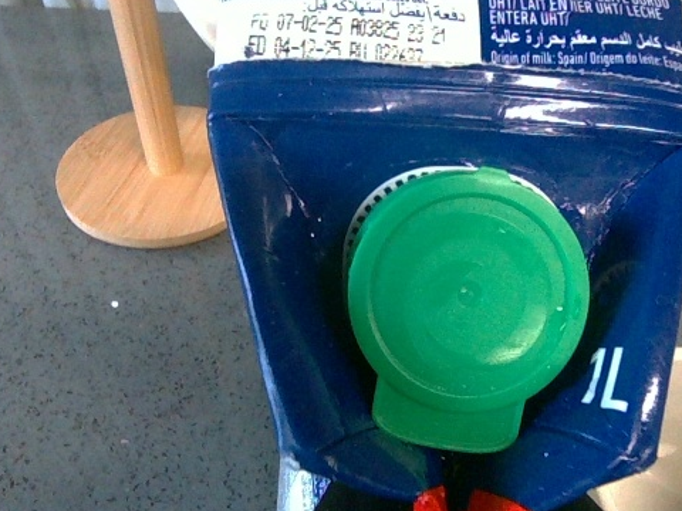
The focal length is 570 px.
Question: Please identify which of point <273, 180> and point <19, 247> is nearest the camera.
Answer: The closer one is point <273, 180>.

Question: Looking from the camera, how much further away is point <208, 318> than point <260, 195>?
Answer: Roughly 8.9 inches.

Question: How much distance separates the camera from point <249, 497>?
Answer: Maybe 9.5 inches.

Question: Ranking point <560, 219> and point <161, 388> by distance from the camera, which comes out farther?
Answer: Point <161, 388>, I'd say.

